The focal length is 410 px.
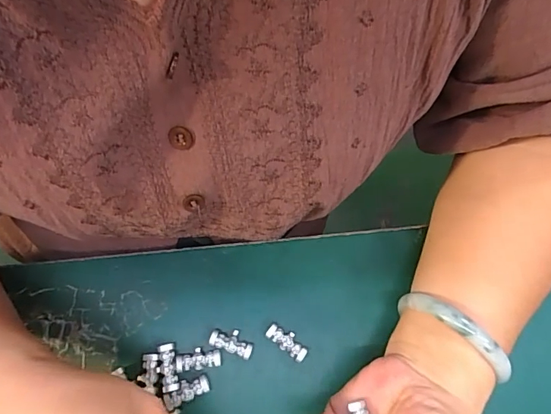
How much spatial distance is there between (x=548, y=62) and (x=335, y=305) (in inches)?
7.67

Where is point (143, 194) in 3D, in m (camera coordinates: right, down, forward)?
(-0.074, -0.007, 0.226)

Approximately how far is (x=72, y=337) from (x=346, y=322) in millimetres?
193

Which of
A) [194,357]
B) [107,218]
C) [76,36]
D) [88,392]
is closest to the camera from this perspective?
[76,36]

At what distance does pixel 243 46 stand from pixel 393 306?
0.21 m

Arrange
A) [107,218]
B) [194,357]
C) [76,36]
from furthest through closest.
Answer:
[194,357] → [107,218] → [76,36]

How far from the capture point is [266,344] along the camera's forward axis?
288mm

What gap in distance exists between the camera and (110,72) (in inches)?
7.12

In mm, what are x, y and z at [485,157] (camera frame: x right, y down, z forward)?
(140, -33, 275)

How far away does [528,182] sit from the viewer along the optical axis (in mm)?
247

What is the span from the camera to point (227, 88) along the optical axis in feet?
0.65

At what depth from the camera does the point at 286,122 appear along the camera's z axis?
20.3 cm

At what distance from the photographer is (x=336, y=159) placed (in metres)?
0.23

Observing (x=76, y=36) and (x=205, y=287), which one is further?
(x=205, y=287)

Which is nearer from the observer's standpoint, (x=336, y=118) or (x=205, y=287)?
(x=336, y=118)

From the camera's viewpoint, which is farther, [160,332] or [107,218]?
[160,332]

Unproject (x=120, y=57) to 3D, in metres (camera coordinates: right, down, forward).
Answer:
(-0.070, -0.067, 0.179)

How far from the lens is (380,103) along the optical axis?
0.702ft

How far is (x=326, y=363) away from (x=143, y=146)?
18.6 cm

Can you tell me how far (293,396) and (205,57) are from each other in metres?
0.22

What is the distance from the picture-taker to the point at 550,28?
197 millimetres

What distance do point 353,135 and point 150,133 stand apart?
0.11 meters

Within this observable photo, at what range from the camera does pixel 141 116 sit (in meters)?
0.20
